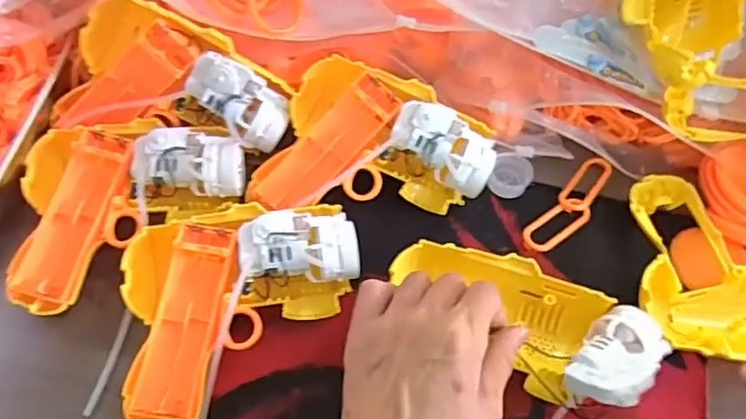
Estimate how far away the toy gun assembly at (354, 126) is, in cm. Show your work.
Edges: (246, 199), (461, 199)
Real size ≈ 14.4 cm
Size in the image = 461 - 246 = 215 px
Focal length ≈ 590 px
Depth = focal length × real size / size in the image = 590 × 14.4 / 215 = 39.5 cm
